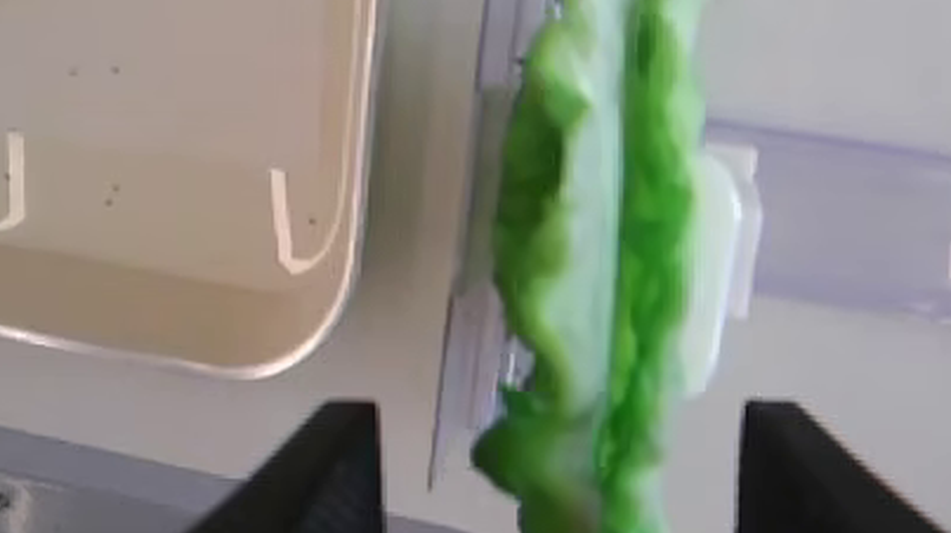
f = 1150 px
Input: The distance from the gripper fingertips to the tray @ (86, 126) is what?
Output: Looks like 6.8 inches.
